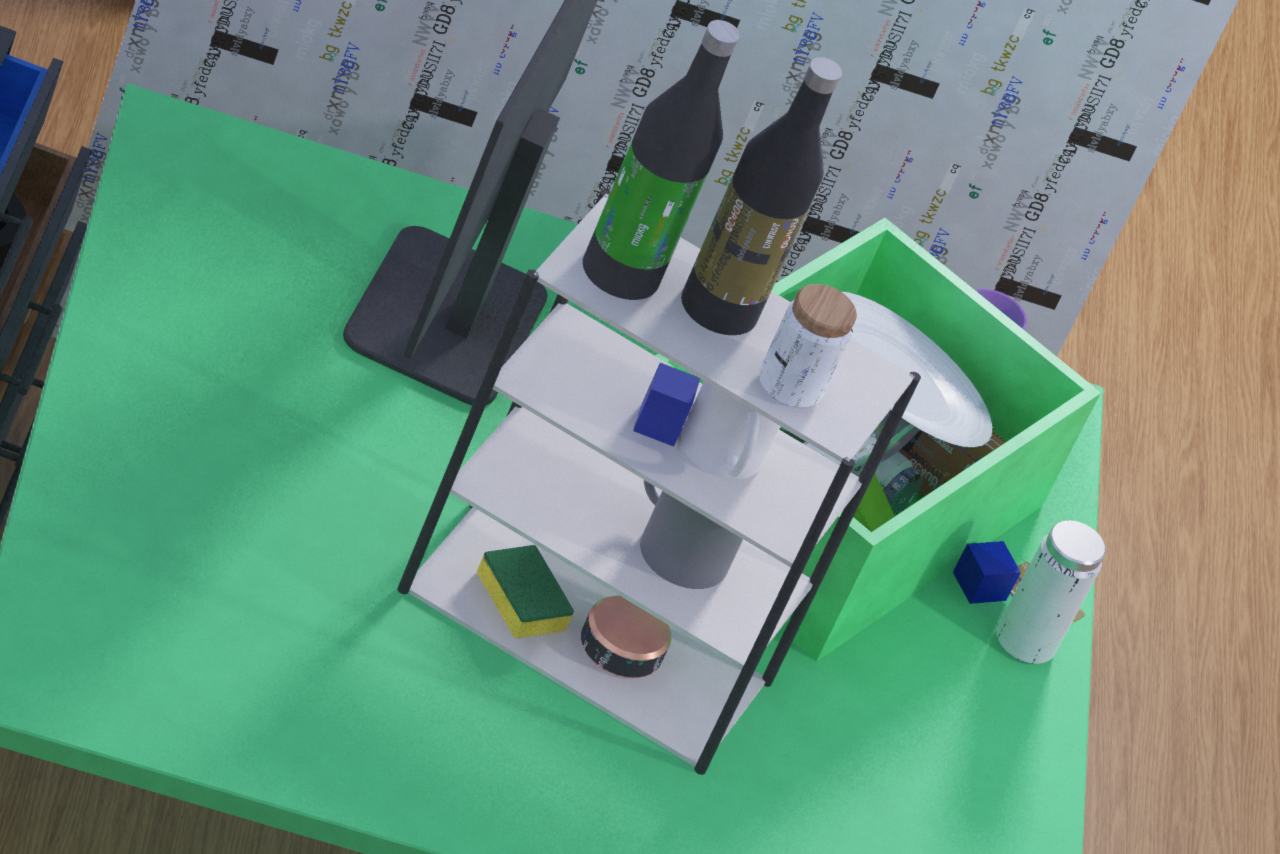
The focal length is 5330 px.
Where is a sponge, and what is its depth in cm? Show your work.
Pixel: (525, 591)
Endpoints: (501, 549), (549, 633)
Size in the image = sqrt((549 - 501)**2 + (633 - 549)**2) = 97 px
Physical size ~ 9.8 cm
Distance from the camera = focal length * physical size / size in the image = 5330 * 9.8 / 97 = 538.5 cm
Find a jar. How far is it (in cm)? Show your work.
Pixel: (808, 345)
Endpoints: (781, 402), (835, 288)
Size in the image = sqrt((835 - 781)**2 + (402 - 288)**2) = 126 px
Physical size ~ 11.7 cm
Distance from the camera = focal length * physical size / size in the image = 5330 * 11.7 / 126 = 494.9 cm
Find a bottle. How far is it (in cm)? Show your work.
Pixel: (761, 212)
Endpoints: (732, 178), (807, 211)
Size in the image = sqrt((807 - 732)**2 + (211 - 178)**2) = 82 px
Physical size ~ 7.5 cm
Distance from the camera = focal length * physical size / size in the image = 5330 * 7.5 / 82 = 487.5 cm
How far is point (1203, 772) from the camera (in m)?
6.311
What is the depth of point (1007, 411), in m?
5.557
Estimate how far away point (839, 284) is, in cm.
556.3
